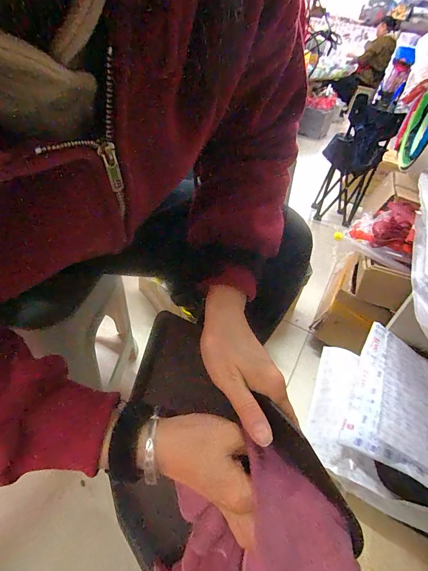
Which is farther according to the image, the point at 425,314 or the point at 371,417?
the point at 371,417

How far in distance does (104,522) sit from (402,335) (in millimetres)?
690

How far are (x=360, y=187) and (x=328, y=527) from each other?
5.080ft

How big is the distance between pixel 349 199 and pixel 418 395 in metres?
1.200

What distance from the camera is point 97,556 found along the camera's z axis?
0.488 meters

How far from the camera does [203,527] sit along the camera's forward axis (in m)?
0.336

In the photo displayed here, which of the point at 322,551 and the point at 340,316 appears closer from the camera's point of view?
the point at 322,551

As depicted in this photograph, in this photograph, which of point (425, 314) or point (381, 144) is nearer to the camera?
point (425, 314)

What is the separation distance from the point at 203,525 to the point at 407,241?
2.188ft

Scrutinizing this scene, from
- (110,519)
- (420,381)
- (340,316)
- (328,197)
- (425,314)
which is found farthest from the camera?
(328,197)

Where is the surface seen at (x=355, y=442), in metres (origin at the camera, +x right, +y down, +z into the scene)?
(0.247, 0.273, 0.539)

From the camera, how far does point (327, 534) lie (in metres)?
0.228

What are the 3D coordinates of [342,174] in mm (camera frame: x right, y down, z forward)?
(620, -534, 1489)

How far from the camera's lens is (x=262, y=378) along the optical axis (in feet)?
0.870

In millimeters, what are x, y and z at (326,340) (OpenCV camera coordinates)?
(301, 146, 824)

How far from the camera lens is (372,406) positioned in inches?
21.82

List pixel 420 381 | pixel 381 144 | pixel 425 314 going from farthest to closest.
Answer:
1. pixel 381 144
2. pixel 420 381
3. pixel 425 314

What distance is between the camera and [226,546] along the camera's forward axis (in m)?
0.320

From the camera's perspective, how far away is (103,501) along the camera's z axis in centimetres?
53.4

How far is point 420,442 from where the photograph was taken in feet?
1.645

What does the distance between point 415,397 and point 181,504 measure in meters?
0.468

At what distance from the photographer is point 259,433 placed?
0.801 ft

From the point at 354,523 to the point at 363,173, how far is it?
59.04 inches
